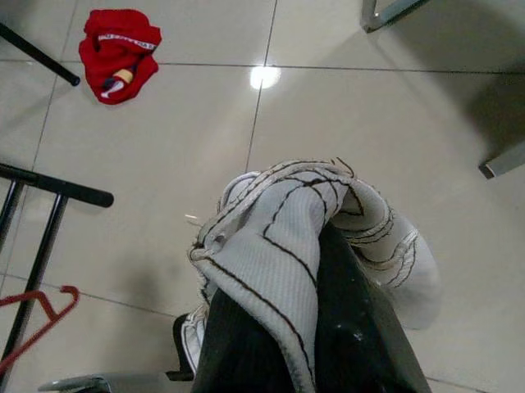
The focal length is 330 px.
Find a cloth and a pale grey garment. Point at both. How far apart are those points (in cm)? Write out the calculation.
Cloth: pixel (120, 41), depth ≈ 75.8 cm
Pale grey garment: pixel (256, 251), depth ≈ 5.9 cm
Offset in the image plane ≈ 48.7 cm
Depth offset = 75.8 − 5.9 = 69.9 cm
Total distance = √(offset in the image plane² + depth offset²) = √(48.7² + 69.9²) = 85.2 cm
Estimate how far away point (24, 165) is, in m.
0.83
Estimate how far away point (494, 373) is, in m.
0.55
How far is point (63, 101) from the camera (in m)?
0.82
